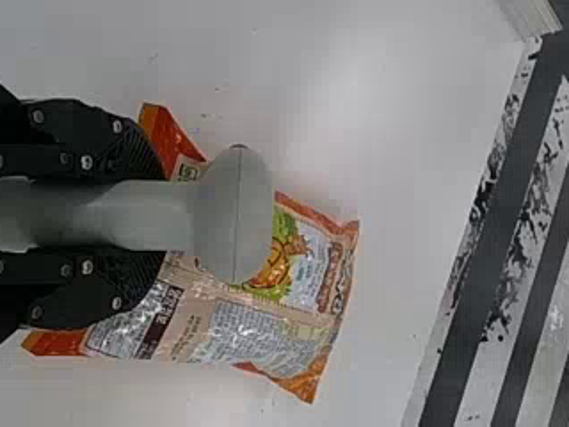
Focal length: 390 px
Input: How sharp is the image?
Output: Slightly blurry and low resolution
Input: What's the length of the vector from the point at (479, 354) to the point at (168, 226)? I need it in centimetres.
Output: 232.9 cm
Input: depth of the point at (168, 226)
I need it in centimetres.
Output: 18.0 cm
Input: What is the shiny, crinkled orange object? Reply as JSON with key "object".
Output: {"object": "plastic food package"}
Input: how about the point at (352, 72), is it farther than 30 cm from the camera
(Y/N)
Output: Y
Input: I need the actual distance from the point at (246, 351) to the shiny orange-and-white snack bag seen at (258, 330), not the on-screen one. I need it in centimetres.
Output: 1.8 cm
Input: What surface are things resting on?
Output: A plain white surface
